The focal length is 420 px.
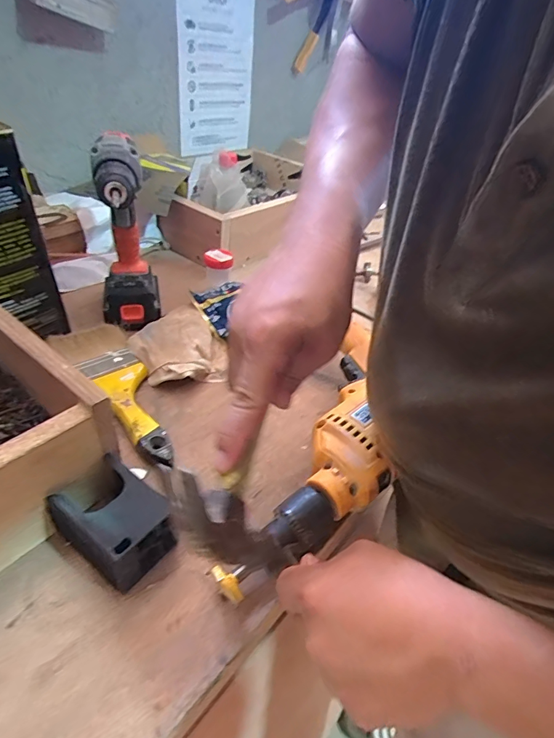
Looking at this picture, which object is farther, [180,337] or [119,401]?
[180,337]

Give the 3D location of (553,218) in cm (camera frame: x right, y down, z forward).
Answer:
(10.1, -5.5, 15.5)

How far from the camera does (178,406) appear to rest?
480 mm

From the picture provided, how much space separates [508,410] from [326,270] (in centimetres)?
13.0

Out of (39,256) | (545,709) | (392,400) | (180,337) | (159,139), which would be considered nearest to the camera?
(545,709)

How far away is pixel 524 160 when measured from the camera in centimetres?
15.7

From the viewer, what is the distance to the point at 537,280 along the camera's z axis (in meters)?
0.17

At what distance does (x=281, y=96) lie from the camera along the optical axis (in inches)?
41.07

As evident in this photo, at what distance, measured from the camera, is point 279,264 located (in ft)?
0.92

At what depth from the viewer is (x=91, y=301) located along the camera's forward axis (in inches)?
24.69

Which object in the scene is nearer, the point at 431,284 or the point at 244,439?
the point at 431,284

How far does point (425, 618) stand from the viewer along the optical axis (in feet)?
0.75

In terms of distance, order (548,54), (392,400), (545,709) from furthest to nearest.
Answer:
(392,400) → (545,709) → (548,54)

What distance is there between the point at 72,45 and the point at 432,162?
2.313 ft

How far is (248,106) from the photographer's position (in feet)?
3.25

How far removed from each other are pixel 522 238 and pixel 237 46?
3.195 ft

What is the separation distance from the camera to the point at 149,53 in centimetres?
78.4

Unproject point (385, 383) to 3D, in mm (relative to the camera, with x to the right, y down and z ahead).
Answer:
(74, 10, 290)

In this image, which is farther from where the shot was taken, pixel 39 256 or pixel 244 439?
pixel 39 256

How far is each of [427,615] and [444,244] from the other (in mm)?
198

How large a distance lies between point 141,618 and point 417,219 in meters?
0.33

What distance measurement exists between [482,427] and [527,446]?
24 millimetres

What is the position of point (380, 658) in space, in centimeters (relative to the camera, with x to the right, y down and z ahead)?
(5.6, 15.8, 23.0)
